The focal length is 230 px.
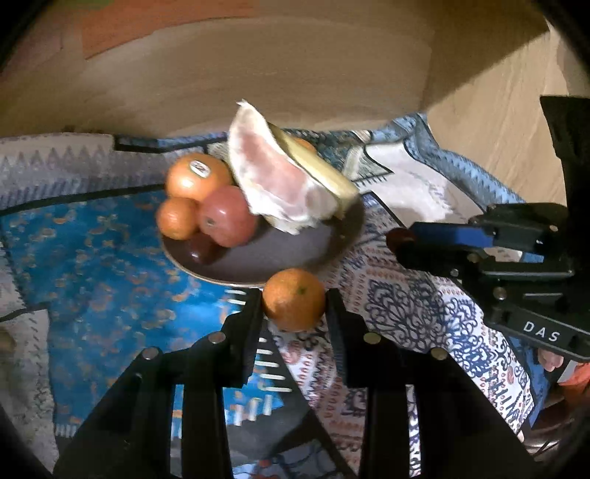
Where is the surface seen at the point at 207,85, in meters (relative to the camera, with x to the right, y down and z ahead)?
(-0.102, -0.177, 0.205)

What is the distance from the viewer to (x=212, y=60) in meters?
0.18

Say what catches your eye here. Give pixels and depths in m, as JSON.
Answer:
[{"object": "pomelo wedge", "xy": [280, 184], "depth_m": 0.144}, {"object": "red apple", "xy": [229, 216], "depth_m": 0.161}, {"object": "dark plate", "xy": [280, 258], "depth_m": 0.176}, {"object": "small orange tangerine", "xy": [294, 297], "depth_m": 0.103}]

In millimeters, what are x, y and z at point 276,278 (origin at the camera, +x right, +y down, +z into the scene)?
(-9, 20, 112)

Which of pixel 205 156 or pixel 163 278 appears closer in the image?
pixel 163 278

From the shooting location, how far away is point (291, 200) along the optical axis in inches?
5.40

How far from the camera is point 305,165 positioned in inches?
7.10

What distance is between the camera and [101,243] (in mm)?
165

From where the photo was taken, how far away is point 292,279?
0.11 m

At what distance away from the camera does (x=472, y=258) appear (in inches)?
3.53

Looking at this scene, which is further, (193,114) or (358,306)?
(193,114)

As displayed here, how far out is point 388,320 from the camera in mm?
153

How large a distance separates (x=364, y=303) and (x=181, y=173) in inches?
7.33

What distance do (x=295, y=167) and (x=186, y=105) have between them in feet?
0.61

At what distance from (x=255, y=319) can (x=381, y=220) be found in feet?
0.59

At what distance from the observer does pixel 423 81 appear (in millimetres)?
293

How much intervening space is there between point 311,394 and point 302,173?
0.14 m

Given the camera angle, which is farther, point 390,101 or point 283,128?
point 390,101
